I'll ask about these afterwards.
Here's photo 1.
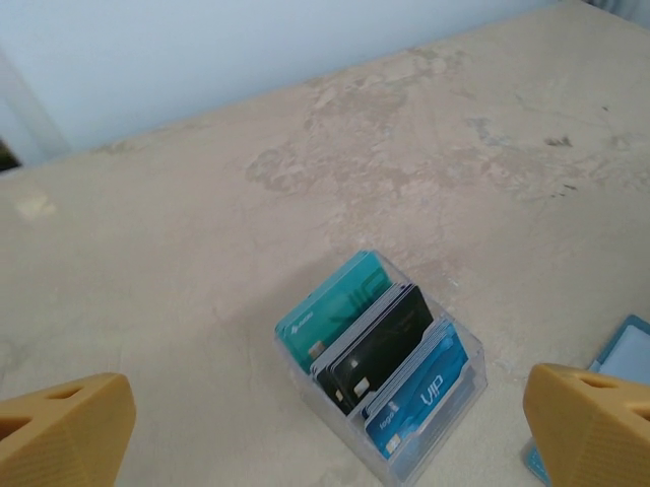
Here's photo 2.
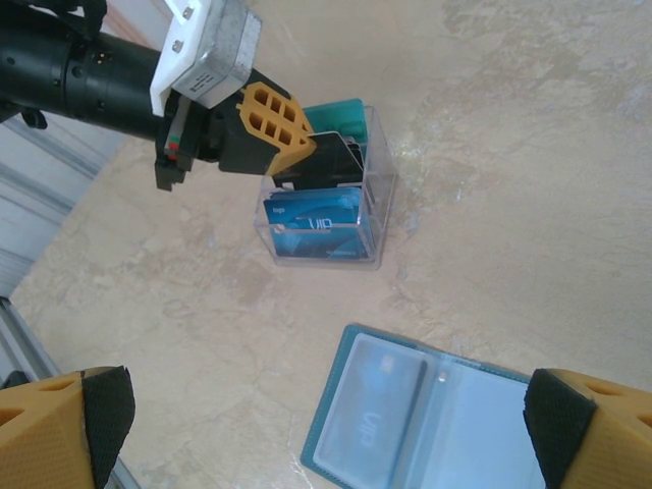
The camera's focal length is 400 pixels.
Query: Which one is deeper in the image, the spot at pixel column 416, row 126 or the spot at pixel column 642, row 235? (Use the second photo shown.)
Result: The spot at pixel column 416, row 126
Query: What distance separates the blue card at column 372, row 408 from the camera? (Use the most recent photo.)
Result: Roughly 27.2 cm
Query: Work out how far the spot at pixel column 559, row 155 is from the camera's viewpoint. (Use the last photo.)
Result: Roughly 29.6 cm
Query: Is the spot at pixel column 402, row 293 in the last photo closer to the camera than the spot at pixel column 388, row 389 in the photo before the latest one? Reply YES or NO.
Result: NO
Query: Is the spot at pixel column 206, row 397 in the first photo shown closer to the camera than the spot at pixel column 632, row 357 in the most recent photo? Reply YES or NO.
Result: NO
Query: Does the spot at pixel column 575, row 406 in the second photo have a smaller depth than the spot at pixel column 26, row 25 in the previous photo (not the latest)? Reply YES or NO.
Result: YES
